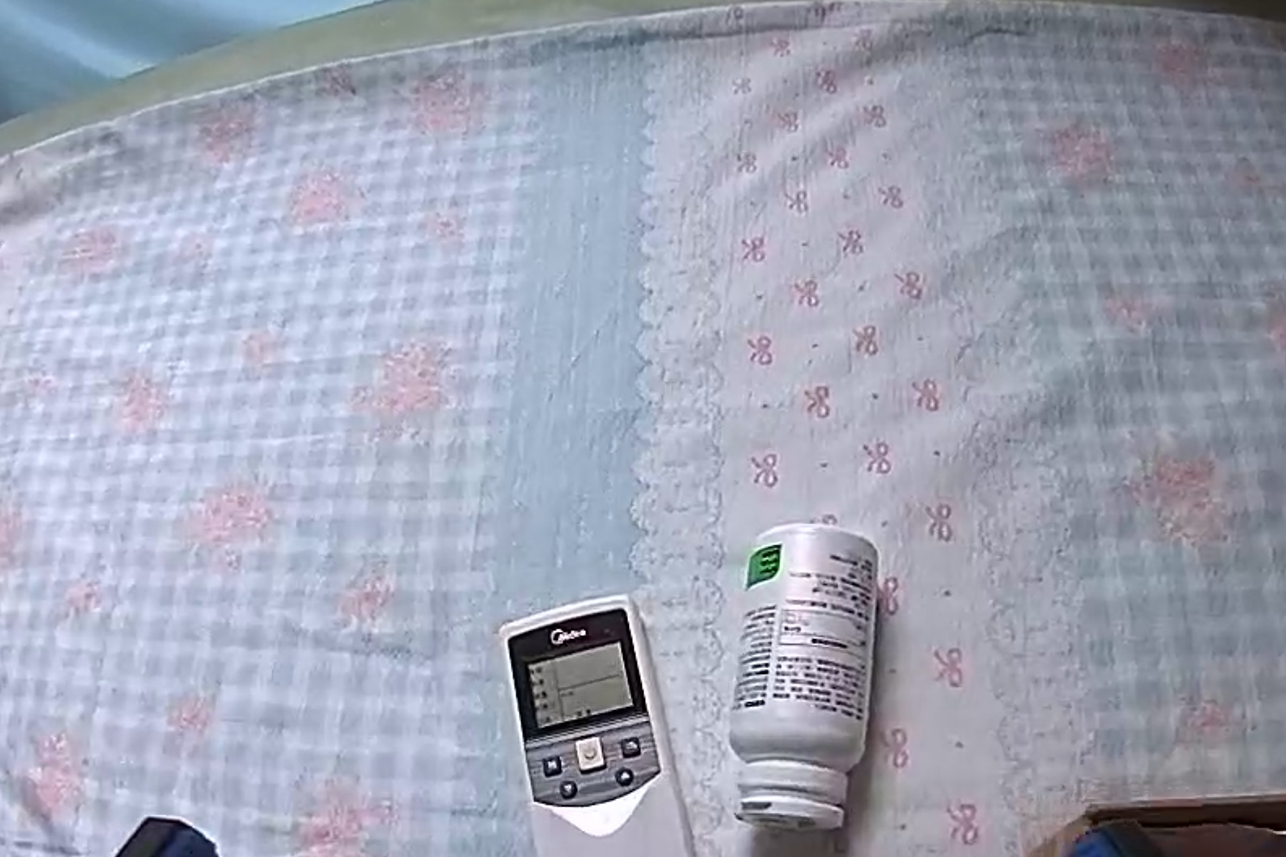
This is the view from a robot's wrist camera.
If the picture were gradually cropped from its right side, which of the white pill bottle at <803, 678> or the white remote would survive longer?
the white remote

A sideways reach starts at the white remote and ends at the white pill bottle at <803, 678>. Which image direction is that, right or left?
right

